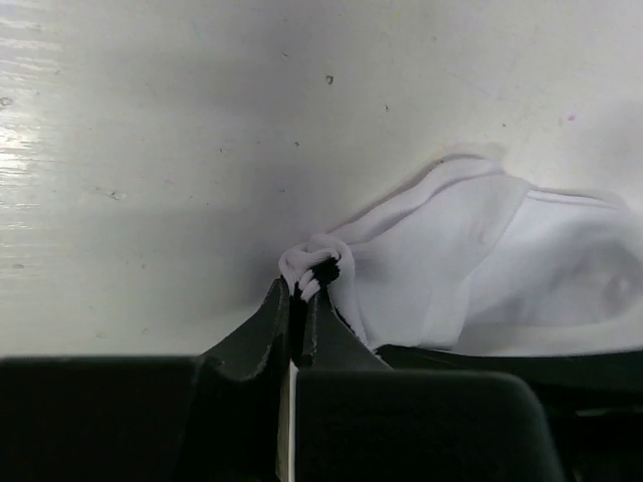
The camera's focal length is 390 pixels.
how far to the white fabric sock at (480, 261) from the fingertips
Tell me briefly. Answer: Approximately 9.6 centimeters.
